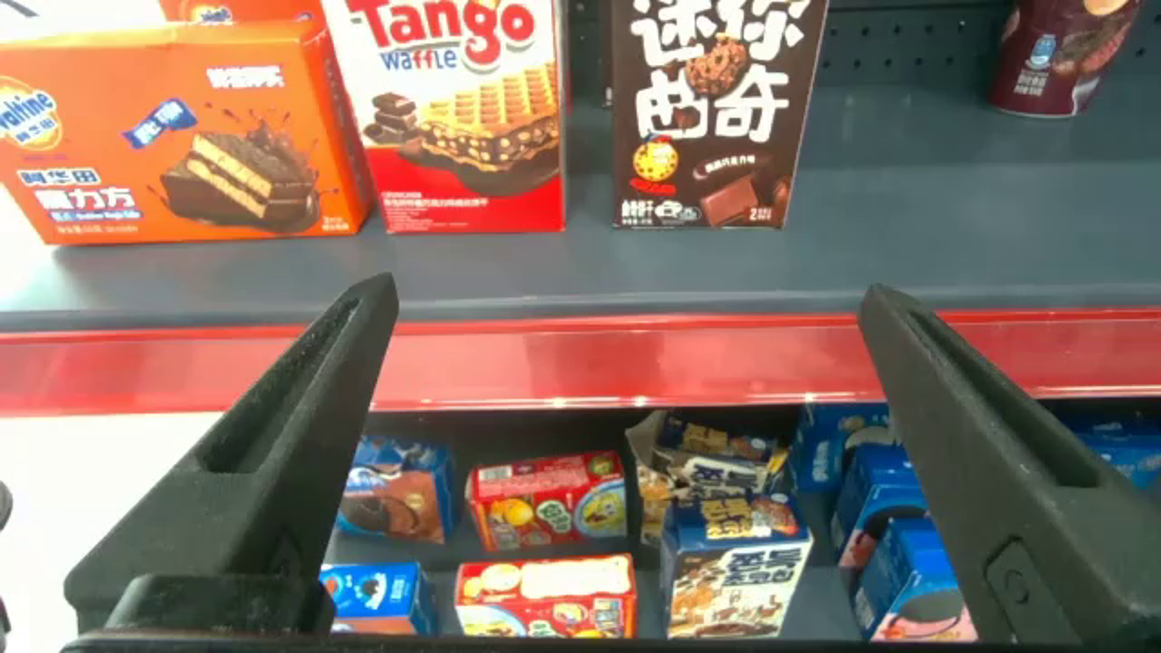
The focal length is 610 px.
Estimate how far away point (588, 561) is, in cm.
52.5
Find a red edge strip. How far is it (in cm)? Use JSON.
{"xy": [639, 360], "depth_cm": 27.2}
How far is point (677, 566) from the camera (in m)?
0.476
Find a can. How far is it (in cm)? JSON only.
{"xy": [1062, 42], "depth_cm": 40.0}
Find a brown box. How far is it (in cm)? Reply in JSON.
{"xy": [715, 64], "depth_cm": 26.8}
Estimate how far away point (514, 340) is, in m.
0.270
